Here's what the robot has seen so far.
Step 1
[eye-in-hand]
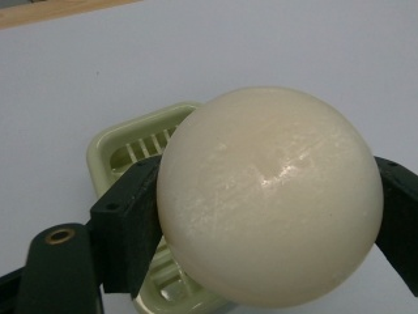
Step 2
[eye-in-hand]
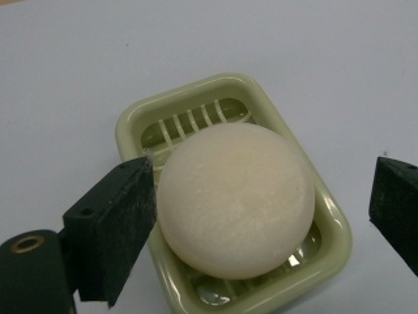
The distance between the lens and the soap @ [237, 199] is 0.112 m.
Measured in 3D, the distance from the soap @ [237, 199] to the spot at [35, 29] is 0.237 m.
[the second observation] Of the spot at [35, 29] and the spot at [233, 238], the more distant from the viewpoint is the spot at [35, 29].
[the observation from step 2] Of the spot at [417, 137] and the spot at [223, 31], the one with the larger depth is the spot at [223, 31].
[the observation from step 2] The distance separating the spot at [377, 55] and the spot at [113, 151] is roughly 0.209 m.
